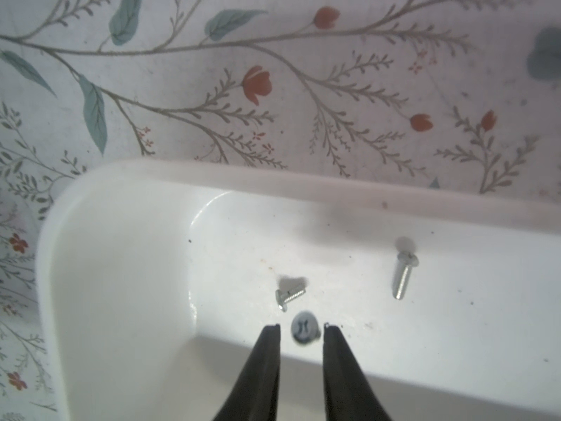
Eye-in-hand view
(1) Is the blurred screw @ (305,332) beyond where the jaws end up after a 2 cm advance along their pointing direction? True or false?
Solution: true
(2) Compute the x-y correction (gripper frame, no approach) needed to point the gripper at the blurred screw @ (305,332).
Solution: 0.2 cm right, 3.6 cm down
